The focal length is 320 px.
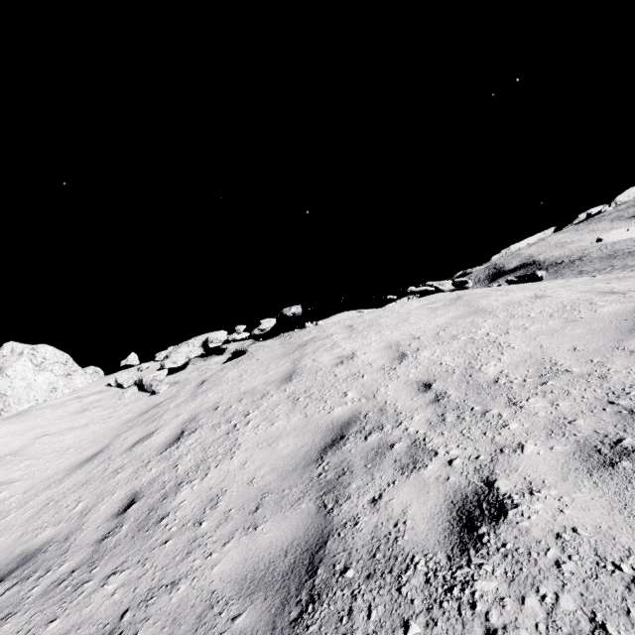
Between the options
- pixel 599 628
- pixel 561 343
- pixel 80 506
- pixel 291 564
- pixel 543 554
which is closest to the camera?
pixel 599 628

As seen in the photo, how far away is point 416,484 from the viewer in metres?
2.49

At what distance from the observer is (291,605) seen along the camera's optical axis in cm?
187

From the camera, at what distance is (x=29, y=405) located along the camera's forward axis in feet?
34.1

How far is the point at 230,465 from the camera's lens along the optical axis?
404 centimetres

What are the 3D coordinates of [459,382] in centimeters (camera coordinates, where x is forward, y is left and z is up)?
(404, -181, -83)

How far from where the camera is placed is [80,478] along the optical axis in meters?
5.34

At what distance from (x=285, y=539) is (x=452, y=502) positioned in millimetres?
1295

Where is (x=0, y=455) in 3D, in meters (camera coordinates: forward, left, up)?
(7.22, 7.21, -3.15)

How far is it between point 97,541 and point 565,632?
4.35 metres

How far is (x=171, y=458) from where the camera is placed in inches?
189

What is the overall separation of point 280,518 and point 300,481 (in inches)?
19.6

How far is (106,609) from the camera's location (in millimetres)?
2473

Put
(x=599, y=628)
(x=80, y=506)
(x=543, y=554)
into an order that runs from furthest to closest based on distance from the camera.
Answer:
1. (x=80, y=506)
2. (x=543, y=554)
3. (x=599, y=628)

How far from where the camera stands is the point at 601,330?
4.03m

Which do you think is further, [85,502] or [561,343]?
[85,502]

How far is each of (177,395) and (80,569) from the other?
5.01 meters

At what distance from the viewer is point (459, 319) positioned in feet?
21.2

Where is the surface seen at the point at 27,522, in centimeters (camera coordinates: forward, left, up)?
(458, 418, -295)

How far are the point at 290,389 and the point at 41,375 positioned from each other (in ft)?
34.0

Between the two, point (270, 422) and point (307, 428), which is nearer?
point (307, 428)

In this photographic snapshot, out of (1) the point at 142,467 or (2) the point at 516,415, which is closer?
(2) the point at 516,415

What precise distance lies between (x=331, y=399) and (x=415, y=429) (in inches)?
62.4
